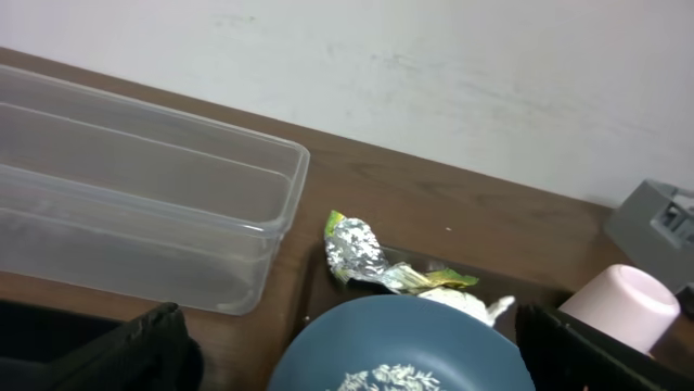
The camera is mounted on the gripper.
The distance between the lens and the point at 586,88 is 56.6cm.
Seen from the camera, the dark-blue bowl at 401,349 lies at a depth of 26.1cm.
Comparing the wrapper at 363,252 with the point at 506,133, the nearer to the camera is the wrapper at 363,252.
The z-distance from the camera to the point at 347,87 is 57.0cm.
